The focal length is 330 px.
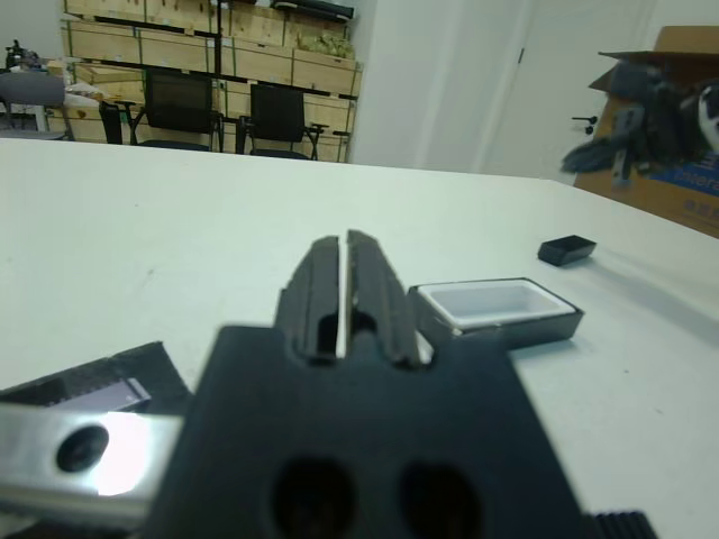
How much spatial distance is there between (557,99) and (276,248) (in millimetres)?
2552

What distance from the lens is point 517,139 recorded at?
7.836 ft

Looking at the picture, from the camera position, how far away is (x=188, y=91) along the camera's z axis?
6.829 feet

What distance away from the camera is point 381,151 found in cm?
241.8

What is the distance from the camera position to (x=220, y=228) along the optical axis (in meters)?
0.315

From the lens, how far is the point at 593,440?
150mm

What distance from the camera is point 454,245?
35.1cm

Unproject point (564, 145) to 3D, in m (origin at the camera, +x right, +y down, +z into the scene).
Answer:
(1.414, -0.792, 2.078)

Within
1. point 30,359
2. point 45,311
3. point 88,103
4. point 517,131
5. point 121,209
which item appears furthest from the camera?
point 517,131

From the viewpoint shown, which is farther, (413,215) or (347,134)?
(347,134)

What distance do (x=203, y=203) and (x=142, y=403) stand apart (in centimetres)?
30.1

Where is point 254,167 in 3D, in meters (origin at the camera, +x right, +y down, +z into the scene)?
(-0.145, -0.176, 0.564)

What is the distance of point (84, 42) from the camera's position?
2.106 m

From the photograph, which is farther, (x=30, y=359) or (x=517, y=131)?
(x=517, y=131)

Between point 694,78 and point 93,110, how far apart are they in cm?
310.4

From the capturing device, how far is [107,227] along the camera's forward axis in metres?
0.288

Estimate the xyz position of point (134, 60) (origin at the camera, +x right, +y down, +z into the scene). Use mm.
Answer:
(-1373, -1411, 2190)

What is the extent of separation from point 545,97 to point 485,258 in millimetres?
2483

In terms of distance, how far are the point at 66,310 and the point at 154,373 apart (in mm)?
109

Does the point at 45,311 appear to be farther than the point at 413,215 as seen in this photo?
No

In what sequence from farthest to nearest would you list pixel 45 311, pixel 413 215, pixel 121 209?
pixel 413 215 → pixel 121 209 → pixel 45 311

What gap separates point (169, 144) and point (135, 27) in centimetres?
86.2

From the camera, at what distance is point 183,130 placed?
215.1cm
